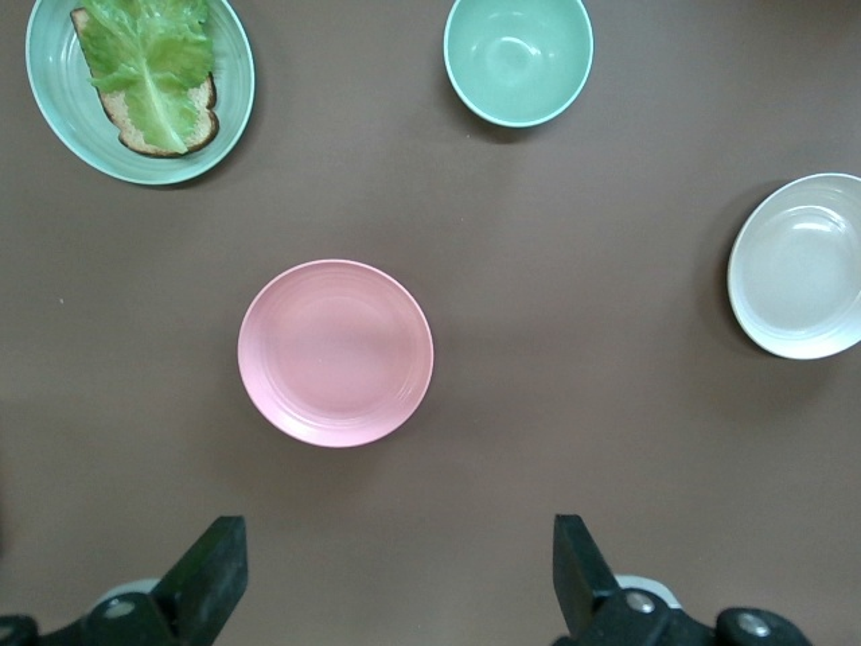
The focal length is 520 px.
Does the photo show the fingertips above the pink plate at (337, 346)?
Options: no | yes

no

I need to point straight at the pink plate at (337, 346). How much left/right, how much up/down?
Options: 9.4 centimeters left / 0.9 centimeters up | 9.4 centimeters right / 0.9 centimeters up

9.4 centimeters left / 0.9 centimeters up

